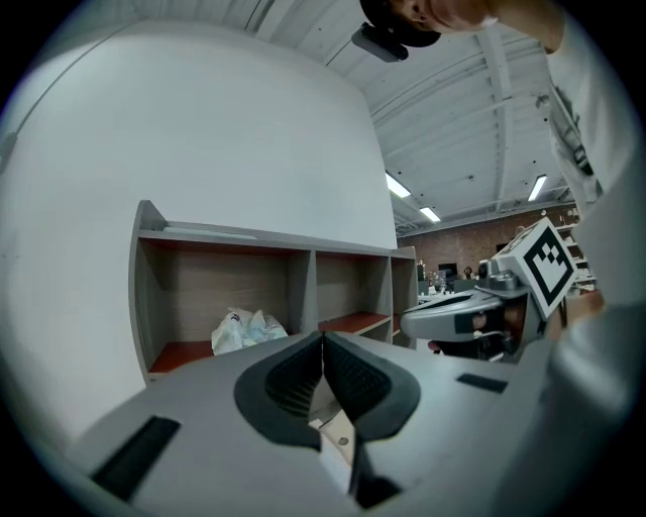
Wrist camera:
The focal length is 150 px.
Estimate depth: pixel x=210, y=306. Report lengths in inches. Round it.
11 in from the camera.
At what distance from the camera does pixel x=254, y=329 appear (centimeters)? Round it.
I'd say 26 cm.
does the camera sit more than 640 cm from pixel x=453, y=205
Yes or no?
no
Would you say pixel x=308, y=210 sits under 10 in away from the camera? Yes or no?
no
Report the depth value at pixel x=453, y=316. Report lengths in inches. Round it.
It's roughly 4 in from the lens.
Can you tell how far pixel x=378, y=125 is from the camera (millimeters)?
1406 mm from the camera.
